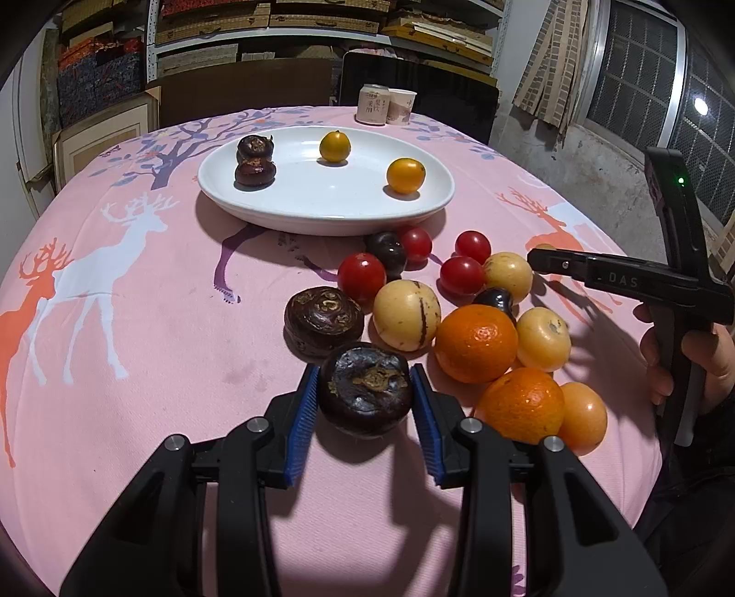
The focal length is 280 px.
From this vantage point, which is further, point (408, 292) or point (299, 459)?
point (408, 292)

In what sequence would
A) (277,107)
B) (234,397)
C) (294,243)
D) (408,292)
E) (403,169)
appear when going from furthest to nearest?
(277,107), (403,169), (294,243), (408,292), (234,397)

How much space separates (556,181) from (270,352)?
1.730m

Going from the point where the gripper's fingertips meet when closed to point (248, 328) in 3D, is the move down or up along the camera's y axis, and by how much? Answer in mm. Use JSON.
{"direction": "up", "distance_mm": 20}

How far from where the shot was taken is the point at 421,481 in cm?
10.9

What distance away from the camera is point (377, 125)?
1.705ft

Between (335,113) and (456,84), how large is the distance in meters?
1.152

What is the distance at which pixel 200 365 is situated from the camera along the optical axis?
131 millimetres

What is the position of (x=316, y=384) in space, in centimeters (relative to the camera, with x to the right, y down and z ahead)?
(-1.9, 3.3, 11.0)

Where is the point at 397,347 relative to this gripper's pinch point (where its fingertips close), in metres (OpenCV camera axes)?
(0.019, -0.010, 0.022)

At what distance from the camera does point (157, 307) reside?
0.148 meters

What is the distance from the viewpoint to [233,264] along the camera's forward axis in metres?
0.185

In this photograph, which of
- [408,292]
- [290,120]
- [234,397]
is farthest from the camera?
[290,120]

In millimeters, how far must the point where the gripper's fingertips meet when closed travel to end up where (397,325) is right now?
32

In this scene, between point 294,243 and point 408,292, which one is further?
point 294,243

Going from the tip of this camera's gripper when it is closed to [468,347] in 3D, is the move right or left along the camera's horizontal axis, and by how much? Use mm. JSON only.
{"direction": "right", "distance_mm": 51}

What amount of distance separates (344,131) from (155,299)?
32.3 cm

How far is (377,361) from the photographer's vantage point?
0.113 m

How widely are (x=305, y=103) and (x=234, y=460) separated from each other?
147.3cm

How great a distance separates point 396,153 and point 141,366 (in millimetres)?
352

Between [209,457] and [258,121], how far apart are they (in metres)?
0.595

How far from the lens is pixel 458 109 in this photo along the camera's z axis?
1.296 metres

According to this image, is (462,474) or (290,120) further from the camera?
(290,120)

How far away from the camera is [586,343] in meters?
0.180

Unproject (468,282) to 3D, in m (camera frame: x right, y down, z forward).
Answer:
(0.071, -0.013, 0.181)

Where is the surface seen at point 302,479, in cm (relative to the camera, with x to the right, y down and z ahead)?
(-2.6, 7.7, 10.4)

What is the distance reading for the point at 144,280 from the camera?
0.160 m
